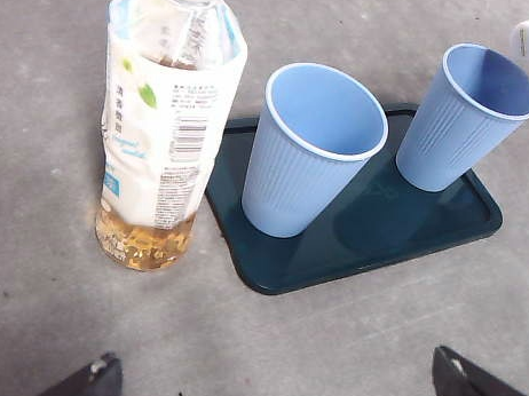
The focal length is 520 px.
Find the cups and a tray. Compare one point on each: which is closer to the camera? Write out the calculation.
Cups: pixel (309, 147), depth ≈ 30.2 cm
Tray: pixel (409, 234), depth ≈ 43.9 cm
Depths: 30.2 < 43.9
Answer: cups
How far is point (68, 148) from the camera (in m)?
0.385
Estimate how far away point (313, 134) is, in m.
0.382
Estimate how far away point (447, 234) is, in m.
0.452
